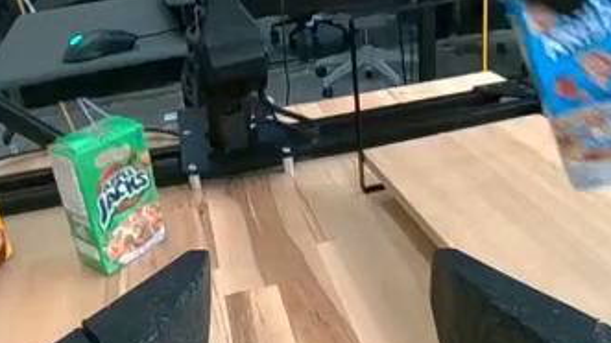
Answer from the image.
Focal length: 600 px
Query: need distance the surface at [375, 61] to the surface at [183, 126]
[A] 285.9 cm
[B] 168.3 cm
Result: A
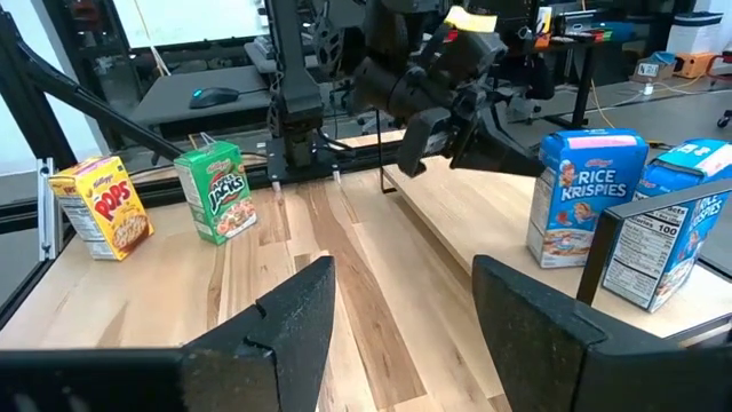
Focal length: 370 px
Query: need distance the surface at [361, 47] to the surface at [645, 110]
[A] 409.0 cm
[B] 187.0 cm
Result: A
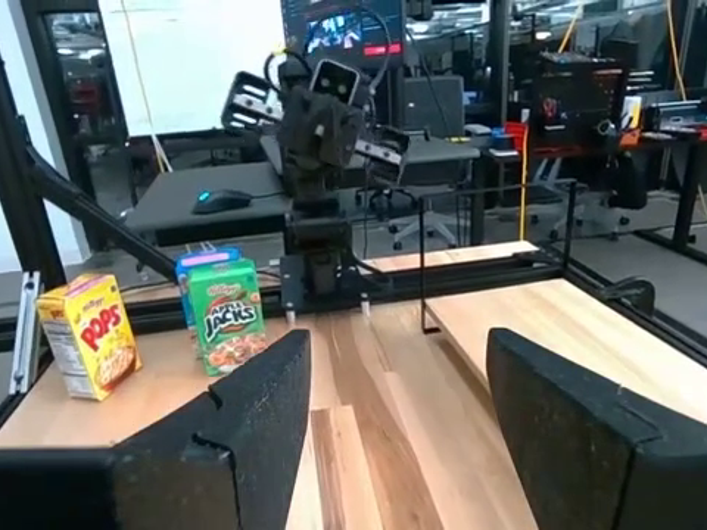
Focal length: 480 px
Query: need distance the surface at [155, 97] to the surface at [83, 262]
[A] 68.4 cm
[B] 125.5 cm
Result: B
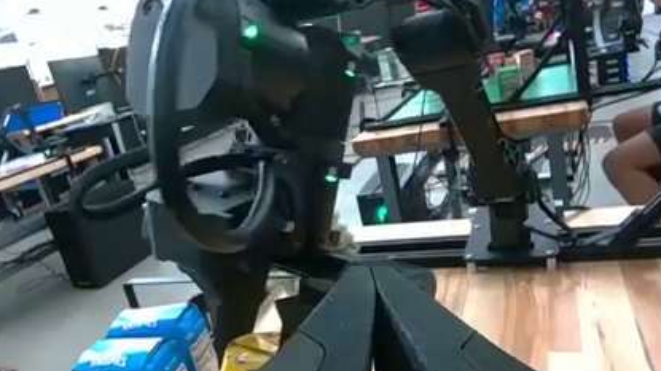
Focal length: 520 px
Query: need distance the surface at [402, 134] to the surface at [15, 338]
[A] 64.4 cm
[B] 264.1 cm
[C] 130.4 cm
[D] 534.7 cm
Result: B
